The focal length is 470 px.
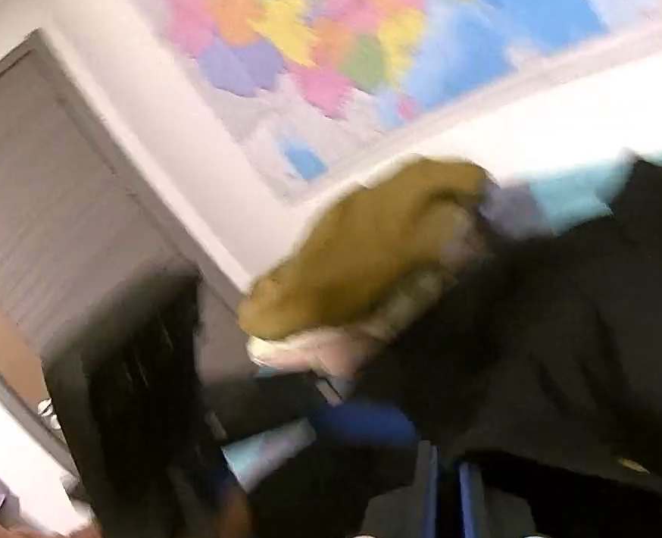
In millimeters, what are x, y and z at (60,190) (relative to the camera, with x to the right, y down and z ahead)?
(-927, -293, 1382)

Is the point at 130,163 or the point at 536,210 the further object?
the point at 130,163

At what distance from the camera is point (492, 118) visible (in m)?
0.41

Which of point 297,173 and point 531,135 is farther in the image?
point 297,173

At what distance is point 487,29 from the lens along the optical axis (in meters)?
0.35

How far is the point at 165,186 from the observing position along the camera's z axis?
1.46 m

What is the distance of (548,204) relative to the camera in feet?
1.32

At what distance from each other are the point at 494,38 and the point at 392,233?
0.638 ft

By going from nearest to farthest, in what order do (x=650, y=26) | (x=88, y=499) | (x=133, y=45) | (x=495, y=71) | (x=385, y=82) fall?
(x=88, y=499)
(x=650, y=26)
(x=495, y=71)
(x=385, y=82)
(x=133, y=45)

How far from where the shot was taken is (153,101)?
1064mm

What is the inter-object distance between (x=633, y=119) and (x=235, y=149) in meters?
0.74

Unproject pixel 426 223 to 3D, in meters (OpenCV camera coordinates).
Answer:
(0.083, -0.040, 0.406)

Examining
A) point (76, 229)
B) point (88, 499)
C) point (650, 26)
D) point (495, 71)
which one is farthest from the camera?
point (76, 229)

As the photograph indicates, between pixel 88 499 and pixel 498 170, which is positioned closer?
pixel 88 499

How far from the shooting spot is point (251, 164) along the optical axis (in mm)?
900

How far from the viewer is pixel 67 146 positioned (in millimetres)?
1396

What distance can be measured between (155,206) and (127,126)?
0.29 metres

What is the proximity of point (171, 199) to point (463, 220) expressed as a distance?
4.097 ft

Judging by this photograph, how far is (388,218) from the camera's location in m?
0.42

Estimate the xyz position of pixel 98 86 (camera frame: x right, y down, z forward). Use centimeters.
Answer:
(-80.3, -62.0, 134.4)

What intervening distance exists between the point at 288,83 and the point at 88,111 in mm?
1171

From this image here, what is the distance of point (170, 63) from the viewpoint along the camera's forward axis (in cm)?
84.4

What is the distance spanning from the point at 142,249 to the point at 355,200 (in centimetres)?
120.5
